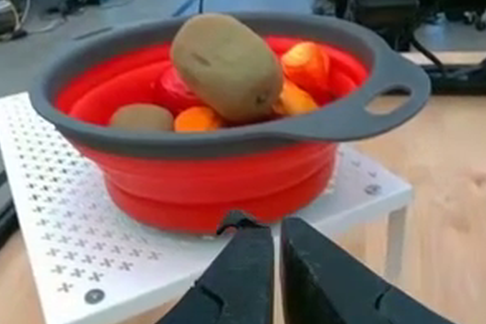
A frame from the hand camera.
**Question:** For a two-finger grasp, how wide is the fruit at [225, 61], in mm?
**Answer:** 45 mm.

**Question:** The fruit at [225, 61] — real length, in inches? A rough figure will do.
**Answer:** 3 in.

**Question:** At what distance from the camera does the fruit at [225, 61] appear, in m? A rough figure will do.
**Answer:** 0.28 m.

